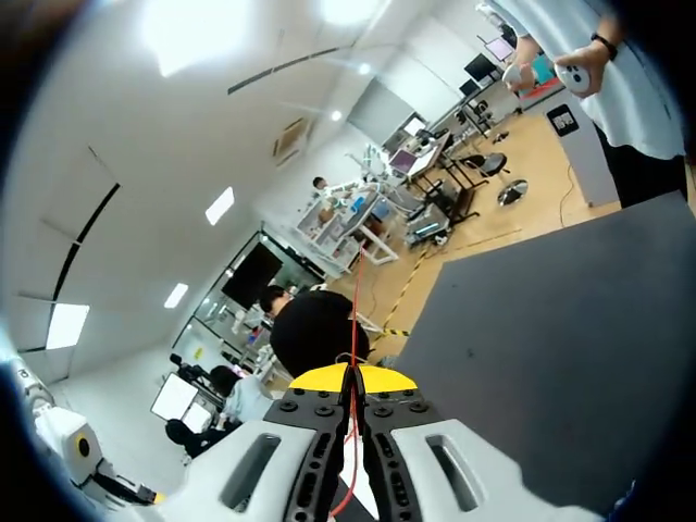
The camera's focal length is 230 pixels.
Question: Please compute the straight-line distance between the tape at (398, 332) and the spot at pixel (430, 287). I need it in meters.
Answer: About 0.50 metres.

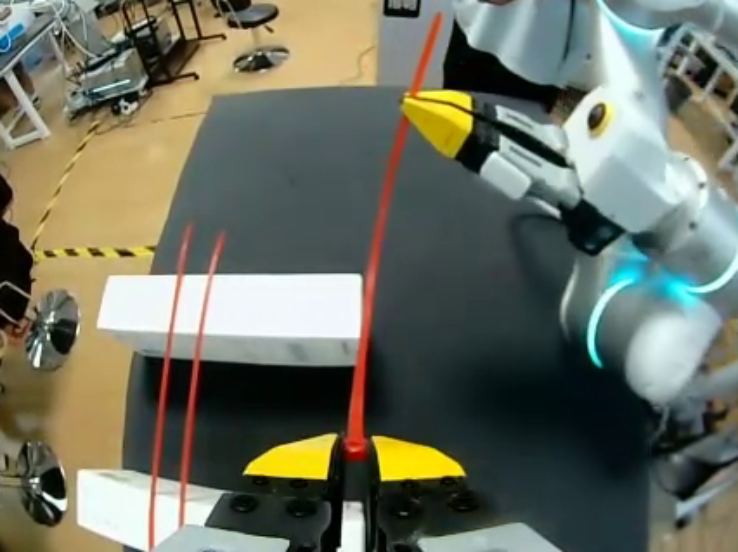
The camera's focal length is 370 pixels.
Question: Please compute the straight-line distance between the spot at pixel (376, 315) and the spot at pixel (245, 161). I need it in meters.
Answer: About 0.33 metres.

